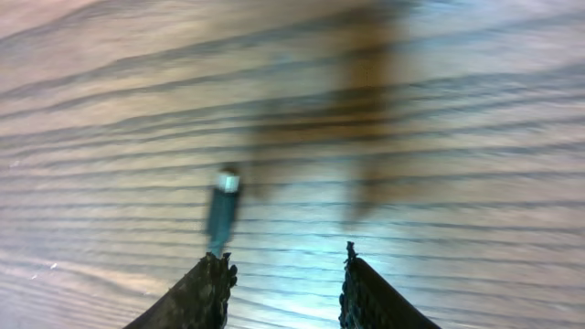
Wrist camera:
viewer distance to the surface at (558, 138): 0.086 metres
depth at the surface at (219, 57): 0.097 metres
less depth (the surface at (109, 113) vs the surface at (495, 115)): the surface at (495, 115)
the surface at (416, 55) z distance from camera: 0.085 metres
